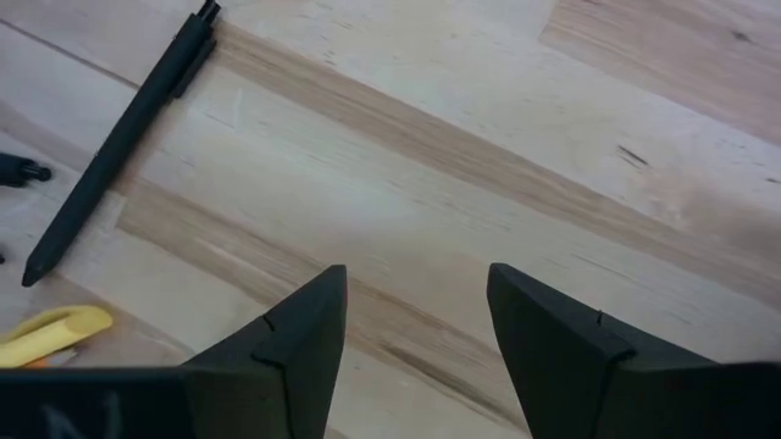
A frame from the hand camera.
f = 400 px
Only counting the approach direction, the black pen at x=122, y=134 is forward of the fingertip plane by 72 millimetres.
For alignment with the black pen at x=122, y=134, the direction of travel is left.
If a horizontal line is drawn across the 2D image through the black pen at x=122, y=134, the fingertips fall below it.
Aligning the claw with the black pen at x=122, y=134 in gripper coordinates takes 123 millimetres to the left and 31 millimetres up.
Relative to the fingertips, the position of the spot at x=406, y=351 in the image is lower.
